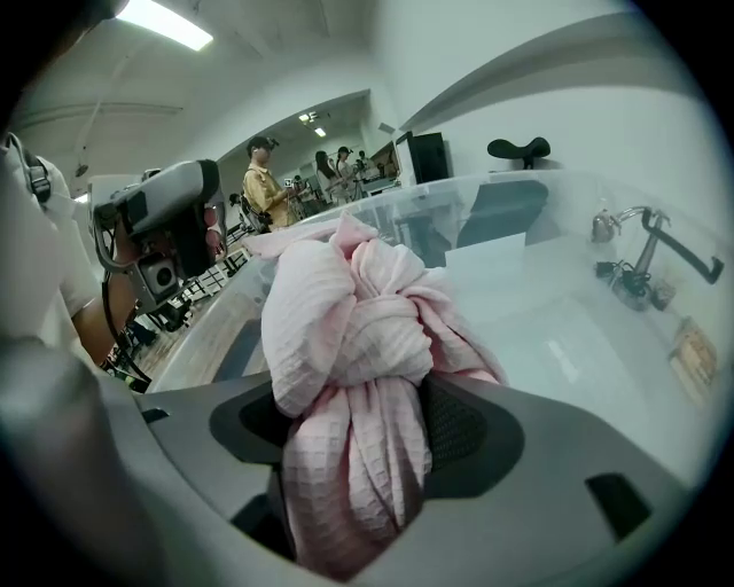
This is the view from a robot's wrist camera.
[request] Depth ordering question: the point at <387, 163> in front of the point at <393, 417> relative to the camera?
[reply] No
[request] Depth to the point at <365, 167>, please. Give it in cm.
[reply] Approx. 321.6 centimeters
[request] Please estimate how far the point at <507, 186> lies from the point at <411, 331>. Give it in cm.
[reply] Approx. 30.7 centimeters
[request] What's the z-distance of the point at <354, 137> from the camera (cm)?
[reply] Approx. 306.6 centimeters
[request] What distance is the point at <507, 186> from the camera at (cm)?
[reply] Approx. 20.4 centimeters
